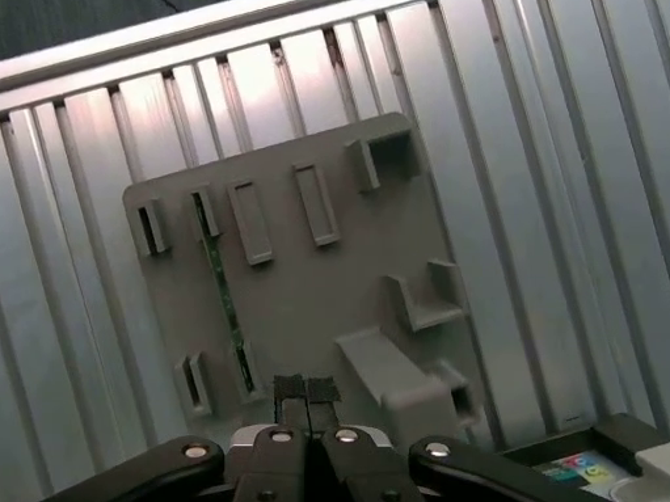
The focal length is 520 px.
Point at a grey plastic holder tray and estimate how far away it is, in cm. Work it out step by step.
Location: (323, 224)
Edge pixels: (167, 344), (454, 265)
Size in the image = sqrt((454 - 167)^2 + (344 - 265)^2) = 298 px
Physical size: about 19.9 cm
Distance = focal length * physical size / size in the image = 520 * 19.9 / 298 = 34.7 cm
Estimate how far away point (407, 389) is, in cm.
22.9
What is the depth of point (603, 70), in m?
0.38
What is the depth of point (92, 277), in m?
0.36
